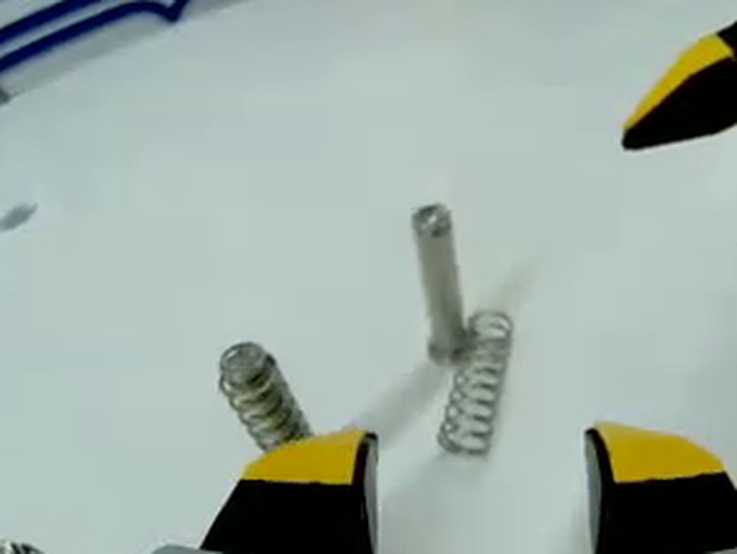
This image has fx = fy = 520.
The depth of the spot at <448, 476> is 14.9 cm.
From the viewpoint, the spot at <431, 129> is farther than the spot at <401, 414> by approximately 15.9 cm.
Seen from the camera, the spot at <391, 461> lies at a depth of 15.7 cm.
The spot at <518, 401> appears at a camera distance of 16.4 cm.
